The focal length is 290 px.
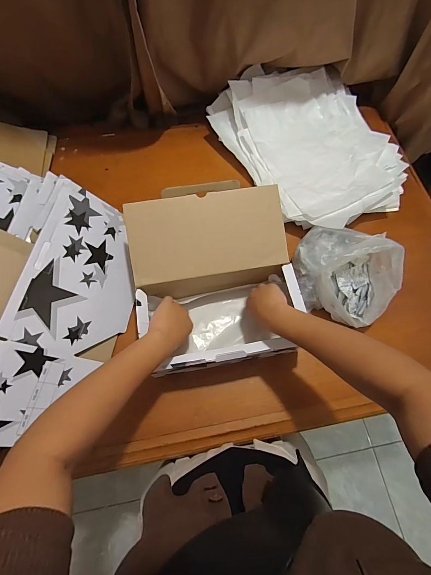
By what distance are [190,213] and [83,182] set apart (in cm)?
33.8

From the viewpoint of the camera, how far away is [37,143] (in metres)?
0.688

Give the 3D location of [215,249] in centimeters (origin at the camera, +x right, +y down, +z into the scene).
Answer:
(0.0, -7.1, 52.8)

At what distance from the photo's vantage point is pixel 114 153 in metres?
0.741

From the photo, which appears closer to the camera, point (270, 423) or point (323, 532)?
point (323, 532)

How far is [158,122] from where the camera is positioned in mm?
807

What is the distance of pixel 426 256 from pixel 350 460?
2.807 ft

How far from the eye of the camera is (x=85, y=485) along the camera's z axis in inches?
39.30

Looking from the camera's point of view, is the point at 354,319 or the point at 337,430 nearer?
the point at 354,319

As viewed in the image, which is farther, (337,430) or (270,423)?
(337,430)

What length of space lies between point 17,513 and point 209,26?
80.8 cm

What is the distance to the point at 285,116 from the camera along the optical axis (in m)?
0.737

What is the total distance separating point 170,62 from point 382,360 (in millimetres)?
750

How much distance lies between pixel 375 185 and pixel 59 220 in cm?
64.8

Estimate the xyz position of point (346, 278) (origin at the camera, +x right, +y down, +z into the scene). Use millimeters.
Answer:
(253, -18, 554)

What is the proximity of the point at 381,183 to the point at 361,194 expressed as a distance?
4.6 centimetres

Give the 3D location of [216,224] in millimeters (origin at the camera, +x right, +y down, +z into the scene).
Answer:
(2, -114, 522)

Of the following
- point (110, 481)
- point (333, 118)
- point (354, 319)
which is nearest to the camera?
point (354, 319)

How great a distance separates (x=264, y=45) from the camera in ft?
2.077

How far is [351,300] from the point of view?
553 millimetres

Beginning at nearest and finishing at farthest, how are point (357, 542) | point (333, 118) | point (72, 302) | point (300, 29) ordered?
point (357, 542), point (72, 302), point (300, 29), point (333, 118)

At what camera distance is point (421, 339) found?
629 mm

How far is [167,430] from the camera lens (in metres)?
0.511
